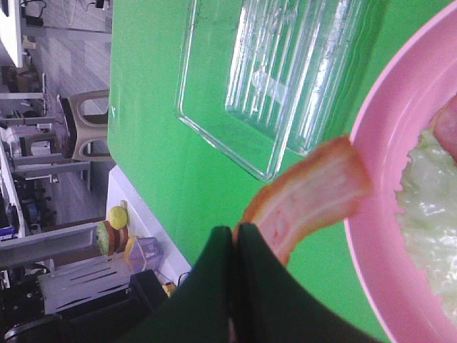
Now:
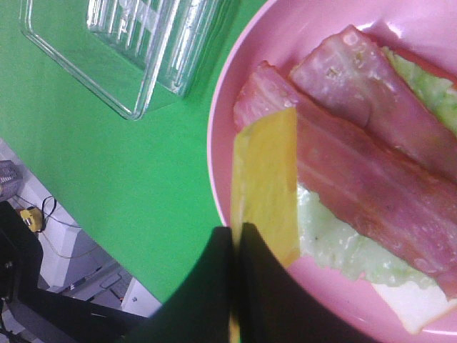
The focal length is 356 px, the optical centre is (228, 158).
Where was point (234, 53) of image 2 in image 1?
[366, 105]
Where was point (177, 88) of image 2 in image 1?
[306, 151]
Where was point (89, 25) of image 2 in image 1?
[226, 106]
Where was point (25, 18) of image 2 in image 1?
[178, 105]
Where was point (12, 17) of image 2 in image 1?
[166, 109]
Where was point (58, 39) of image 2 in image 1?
[202, 119]
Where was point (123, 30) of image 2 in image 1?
[255, 106]
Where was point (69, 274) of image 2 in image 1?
out of view
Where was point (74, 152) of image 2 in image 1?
[210, 221]
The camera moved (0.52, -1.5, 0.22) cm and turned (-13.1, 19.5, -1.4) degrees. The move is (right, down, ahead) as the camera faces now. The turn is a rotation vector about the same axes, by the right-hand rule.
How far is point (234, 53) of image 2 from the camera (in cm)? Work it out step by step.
In image 1: (366, 105)
Lens distortion: small
With the camera's turn undone = (366, 105) rotated by (13.1, -19.5, 1.4) degrees = (244, 26)
Disparity in y = 26 - 53 = -27 px
Pixels from centre = 26 - 158 = -132 px
Depth = (focal length × move down - pixels from centre × move ahead) / disparity = (356 × (-1.5) - (-132) × 0.22) / (-27) = (-534 - (-29.04)) / (-27) = -504.96 / (-27) = 18.7 cm
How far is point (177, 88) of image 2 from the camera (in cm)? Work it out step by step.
In image 1: (306, 151)
Lens distortion: small
With the camera's turn undone = (306, 151) rotated by (13.1, -19.5, 1.4) degrees = (185, 68)
Disparity in y = 68 - 88 = -20 px
Pixels from centre = 68 - 158 = -90 px
Depth = (focal length × move down - pixels from centre × move ahead) / disparity = (356 × (-1.5) - (-90) × 0.22) / (-20) = (-534 - (-19.8)) / (-20) = -514.2 / (-20) = 25.7 cm
